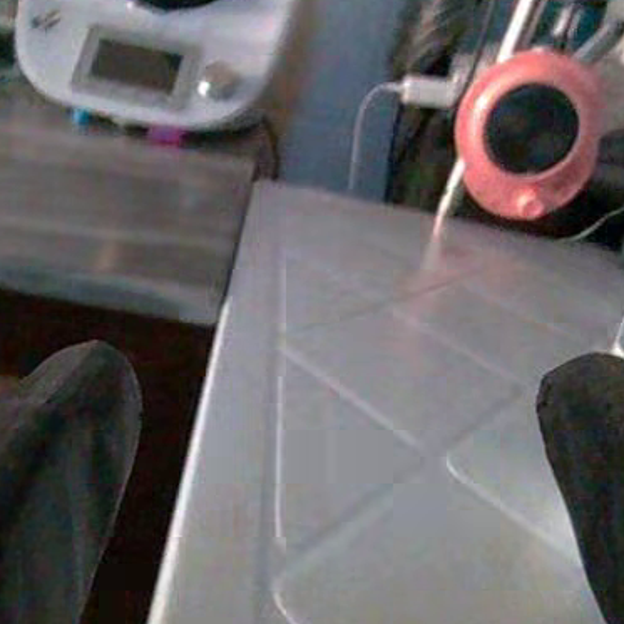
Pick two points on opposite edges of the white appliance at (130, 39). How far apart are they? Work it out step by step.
Actual span ≈ 29.0 cm
Endpoints: (17, 39), (286, 39)
Span in the image = 286 − 17 = 269 px
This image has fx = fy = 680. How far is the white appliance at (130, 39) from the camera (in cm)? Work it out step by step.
Distance from the camera = focal length × actual span ÷ span in the image = 680 × 29.0 ÷ 269 = 73.3 cm
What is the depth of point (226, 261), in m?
0.43
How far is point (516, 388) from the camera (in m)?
0.35
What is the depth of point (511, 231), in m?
0.67
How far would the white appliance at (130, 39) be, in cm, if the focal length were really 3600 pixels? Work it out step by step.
Distance from the camera = focal length × actual span ÷ span in the image = 3600 × 29.0 ÷ 269 = 388.1 cm
